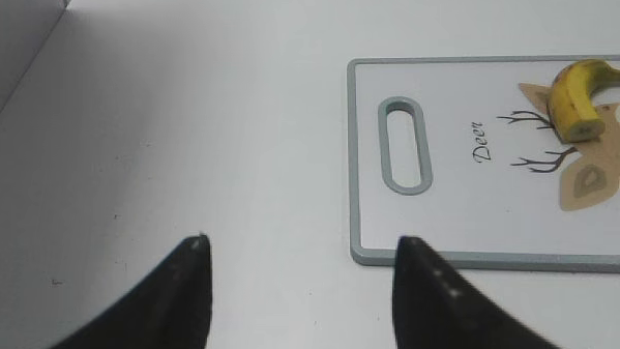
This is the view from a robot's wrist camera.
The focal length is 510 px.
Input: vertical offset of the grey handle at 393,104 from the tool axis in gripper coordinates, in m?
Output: Down 0.065 meters
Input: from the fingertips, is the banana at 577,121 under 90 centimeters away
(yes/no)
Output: Yes
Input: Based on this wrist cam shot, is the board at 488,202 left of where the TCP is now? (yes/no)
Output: No
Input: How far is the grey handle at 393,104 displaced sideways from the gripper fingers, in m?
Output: Right 0.093 meters
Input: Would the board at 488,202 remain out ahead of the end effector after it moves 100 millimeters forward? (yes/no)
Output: Yes
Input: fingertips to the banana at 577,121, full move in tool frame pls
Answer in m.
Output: Right 0.227 meters; down 0.059 meters; forward 0.292 meters
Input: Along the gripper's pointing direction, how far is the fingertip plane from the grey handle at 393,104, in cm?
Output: Approximately 36.0 centimeters
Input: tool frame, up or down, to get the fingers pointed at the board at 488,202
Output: Down
